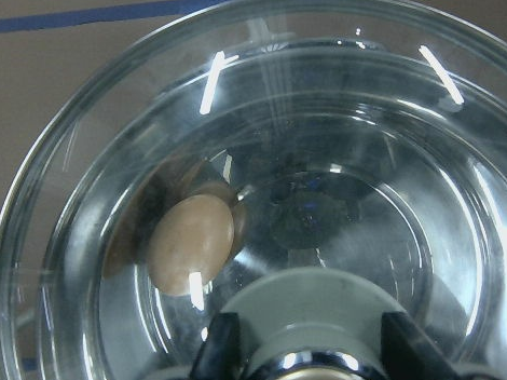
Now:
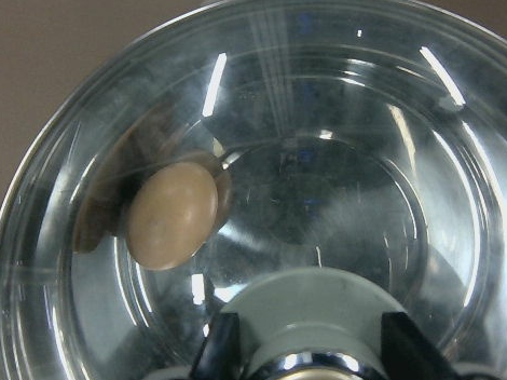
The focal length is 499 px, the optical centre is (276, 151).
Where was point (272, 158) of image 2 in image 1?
[284, 190]
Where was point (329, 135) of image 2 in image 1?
[338, 169]
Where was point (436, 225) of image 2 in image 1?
[439, 254]
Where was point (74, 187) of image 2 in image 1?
[105, 219]
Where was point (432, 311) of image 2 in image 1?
[436, 337]
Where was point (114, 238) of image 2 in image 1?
[136, 265]
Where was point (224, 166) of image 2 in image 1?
[240, 198]
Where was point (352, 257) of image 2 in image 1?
hidden
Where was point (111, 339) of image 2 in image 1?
[135, 362]
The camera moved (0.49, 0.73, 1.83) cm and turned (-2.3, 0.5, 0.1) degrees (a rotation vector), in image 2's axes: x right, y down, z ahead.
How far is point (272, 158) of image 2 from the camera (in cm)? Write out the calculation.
In image 1: (284, 190)
Lens distortion: small
Without the rotation = (284, 190) rotated by (2.3, -0.5, -0.1) degrees = (280, 170)
Parallax in y = 170 - 158 = 12 px
Pixels from centre = 170 - 151 = 19 px
Depth = (focal length × move down - pixels from centre × move ahead) / parallax = (499 × 0.73 - 19 × 1.83) / 12 = (364.27 - 34.77) / 12 = 329.5 / 12 = 27.5 cm
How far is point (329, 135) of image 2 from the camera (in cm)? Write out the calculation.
In image 1: (338, 169)
Lens distortion: small
Without the rotation = (338, 169) rotated by (2.3, -0.5, -0.1) degrees = (334, 149)
Parallax in y = 149 - 135 = 14 px
Pixels from centre = 149 - 151 = -2 px
Depth = (focal length × move down - pixels from centre × move ahead) / parallax = (499 × 0.73 - (-2) × 1.83) / 14 = (364.27 - (-3.66)) / 14 = 367.93 / 14 = 26.3 cm
